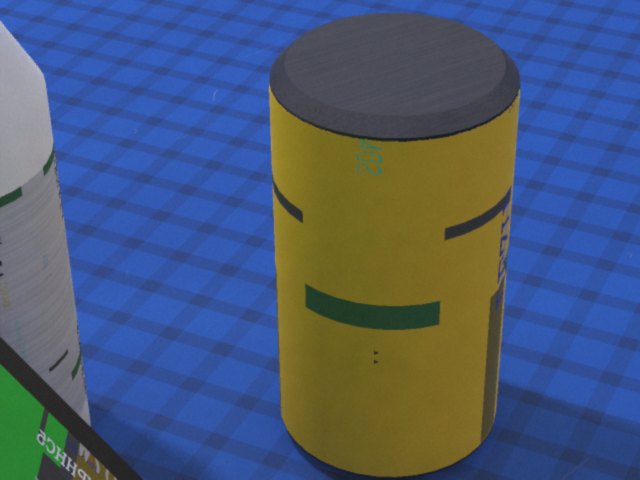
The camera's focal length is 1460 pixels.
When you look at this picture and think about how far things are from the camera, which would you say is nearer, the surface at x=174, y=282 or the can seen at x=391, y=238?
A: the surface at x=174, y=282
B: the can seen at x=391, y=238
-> B
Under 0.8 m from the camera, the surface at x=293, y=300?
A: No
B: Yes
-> B
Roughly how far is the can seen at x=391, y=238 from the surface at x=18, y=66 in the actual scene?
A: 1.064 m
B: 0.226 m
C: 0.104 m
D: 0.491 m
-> C
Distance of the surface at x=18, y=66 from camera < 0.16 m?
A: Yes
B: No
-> B
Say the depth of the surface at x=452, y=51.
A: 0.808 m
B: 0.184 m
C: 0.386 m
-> C
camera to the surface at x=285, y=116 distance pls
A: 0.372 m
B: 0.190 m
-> A
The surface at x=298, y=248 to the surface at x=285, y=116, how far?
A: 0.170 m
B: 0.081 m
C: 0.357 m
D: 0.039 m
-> D
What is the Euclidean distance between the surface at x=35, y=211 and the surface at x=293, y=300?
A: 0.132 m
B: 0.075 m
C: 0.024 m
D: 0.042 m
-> B
